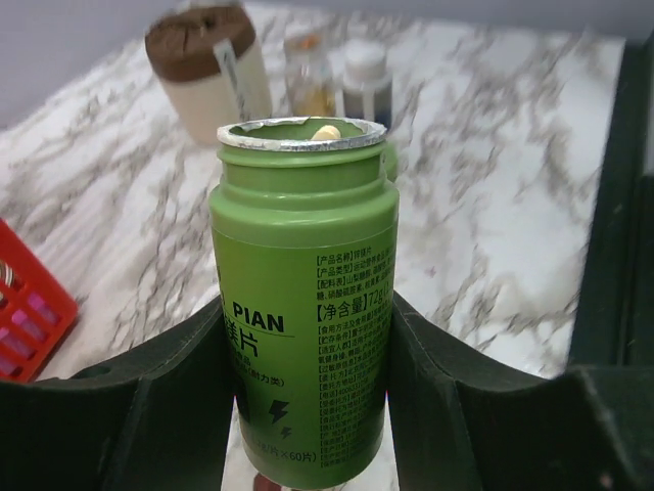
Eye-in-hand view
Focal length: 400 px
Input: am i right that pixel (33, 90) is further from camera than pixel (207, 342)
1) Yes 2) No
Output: 1) Yes
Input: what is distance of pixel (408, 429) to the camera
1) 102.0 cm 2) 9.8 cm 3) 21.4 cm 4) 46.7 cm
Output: 2) 9.8 cm
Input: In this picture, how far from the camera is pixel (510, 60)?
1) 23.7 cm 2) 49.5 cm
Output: 2) 49.5 cm
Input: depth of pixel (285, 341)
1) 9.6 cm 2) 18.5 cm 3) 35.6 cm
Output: 1) 9.6 cm
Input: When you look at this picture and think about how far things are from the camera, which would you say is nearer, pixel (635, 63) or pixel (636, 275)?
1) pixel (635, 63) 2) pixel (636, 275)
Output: 2) pixel (636, 275)
